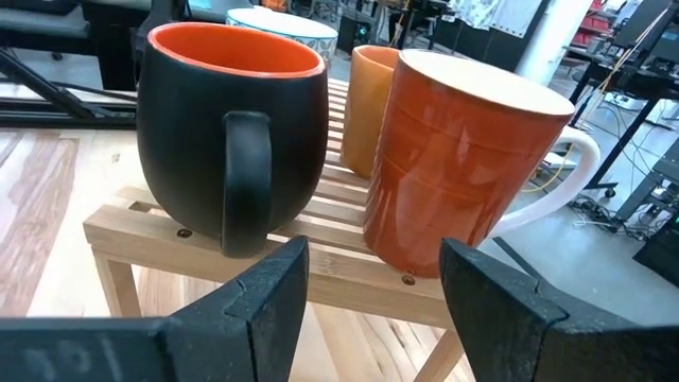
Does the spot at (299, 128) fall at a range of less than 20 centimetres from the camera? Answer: Yes
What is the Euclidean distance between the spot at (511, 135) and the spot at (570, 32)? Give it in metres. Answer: 5.552 metres
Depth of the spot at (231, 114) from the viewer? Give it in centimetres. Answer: 15.1 centimetres
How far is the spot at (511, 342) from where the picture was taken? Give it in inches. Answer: 2.7 inches
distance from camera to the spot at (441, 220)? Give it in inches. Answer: 7.8 inches
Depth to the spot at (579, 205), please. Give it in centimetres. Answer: 260.8 centimetres
